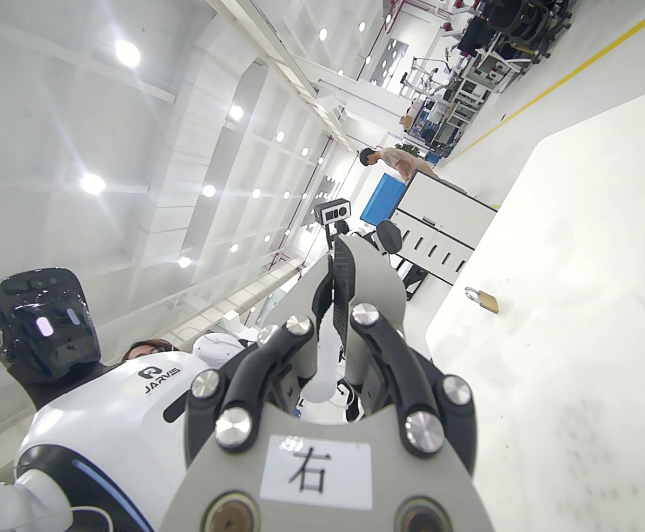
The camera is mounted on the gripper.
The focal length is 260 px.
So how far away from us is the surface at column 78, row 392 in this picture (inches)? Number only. 16.0
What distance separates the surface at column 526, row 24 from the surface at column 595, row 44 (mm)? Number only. 1690
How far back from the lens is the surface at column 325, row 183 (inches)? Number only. 273.8
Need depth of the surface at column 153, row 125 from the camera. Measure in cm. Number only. 311.5
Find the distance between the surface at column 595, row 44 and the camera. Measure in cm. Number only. 193.0
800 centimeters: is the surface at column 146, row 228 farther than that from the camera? No.
